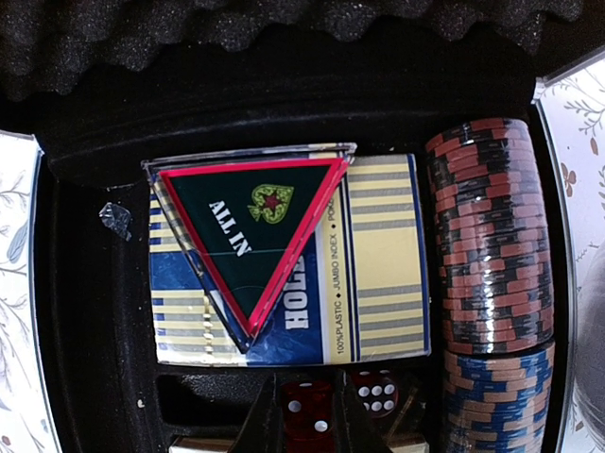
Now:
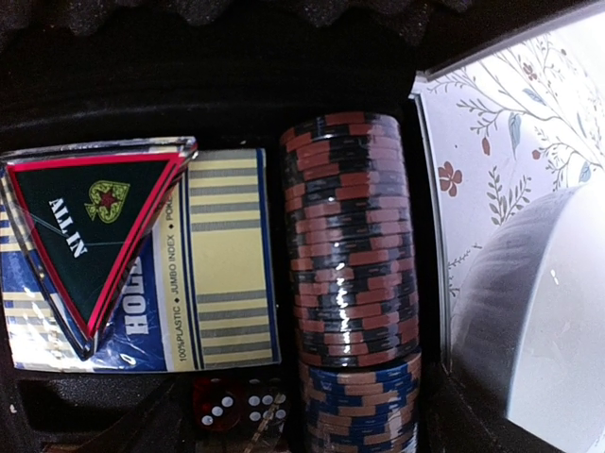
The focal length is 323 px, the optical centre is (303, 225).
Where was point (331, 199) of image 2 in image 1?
[478, 198]
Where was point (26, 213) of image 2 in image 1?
[184, 215]
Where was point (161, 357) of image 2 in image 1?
[319, 350]
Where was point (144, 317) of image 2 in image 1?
[304, 312]
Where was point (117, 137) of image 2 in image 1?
[274, 144]
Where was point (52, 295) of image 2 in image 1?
[212, 292]
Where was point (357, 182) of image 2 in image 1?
[503, 181]
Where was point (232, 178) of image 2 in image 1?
[388, 182]
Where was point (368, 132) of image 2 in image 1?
[506, 136]
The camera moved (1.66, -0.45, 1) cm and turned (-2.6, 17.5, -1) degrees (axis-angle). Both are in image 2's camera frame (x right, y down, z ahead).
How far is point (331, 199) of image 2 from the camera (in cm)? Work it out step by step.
Match in image 1: (478, 198)
Lens distortion: too large to triangulate
Depth ~ 8.2 cm
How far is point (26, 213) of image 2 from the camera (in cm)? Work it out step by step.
Match in image 1: (184, 215)
Lens distortion: too large to triangulate
Depth ~ 7.1 cm
